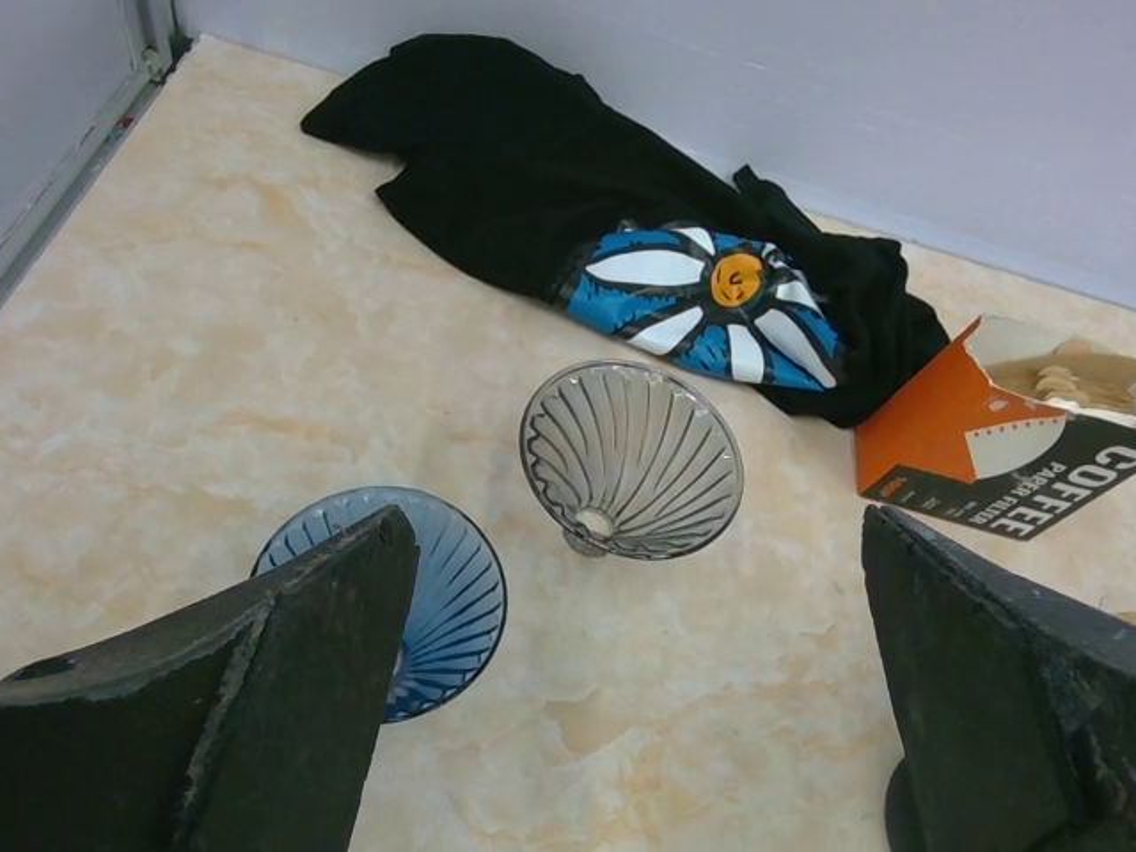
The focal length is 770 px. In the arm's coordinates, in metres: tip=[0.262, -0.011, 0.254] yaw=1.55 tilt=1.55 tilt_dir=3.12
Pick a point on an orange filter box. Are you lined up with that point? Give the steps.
Orange filter box: pixel (982, 457)
Spot straight below the gripper: (474, 807)
Gap right in the picture ≈ 0.264 m
Gap up in the picture ≈ 0.195 m
Picture right, in the arm's axes = (cos(yaw), sin(yaw)) = (cos(1.55), sin(1.55)) = (0.021, 1.000)
Picture up, in the arm's axes = (-sin(yaw), cos(yaw)) = (-1.000, 0.021)
Move = gap right * picture right + gap up * picture up = 0.264 * (0.021, 1.000) + 0.195 * (-1.000, 0.021) = (-0.189, 0.268) m
Goal = tip + move = (0.262, -0.011) + (-0.189, 0.268) = (0.073, 0.257) m
Length of the move = sqrt((-0.189)^2 + 0.268^2) = 0.328 m
Lined up (within 0.02 m)? 0.328 >= 0.02, so no
